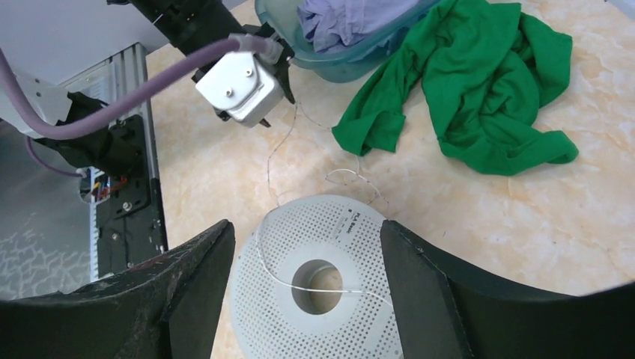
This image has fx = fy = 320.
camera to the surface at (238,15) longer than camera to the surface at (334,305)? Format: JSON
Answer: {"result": true}
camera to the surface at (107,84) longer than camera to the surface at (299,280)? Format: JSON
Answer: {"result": true}
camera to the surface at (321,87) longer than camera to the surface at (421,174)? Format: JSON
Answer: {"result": true}
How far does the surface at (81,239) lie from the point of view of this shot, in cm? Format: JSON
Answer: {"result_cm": 52.5}
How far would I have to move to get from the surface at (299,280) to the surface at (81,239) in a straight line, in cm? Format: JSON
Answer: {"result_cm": 40.7}
